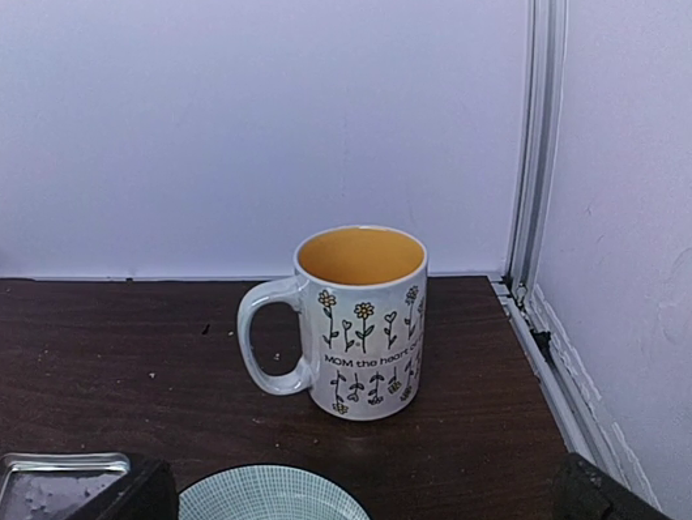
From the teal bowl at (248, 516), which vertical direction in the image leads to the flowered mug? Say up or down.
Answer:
up
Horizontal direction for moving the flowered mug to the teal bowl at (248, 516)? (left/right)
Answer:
left
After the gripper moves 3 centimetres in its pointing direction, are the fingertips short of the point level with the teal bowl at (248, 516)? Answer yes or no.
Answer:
Yes.
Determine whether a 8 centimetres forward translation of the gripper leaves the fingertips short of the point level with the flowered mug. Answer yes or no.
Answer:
Yes.
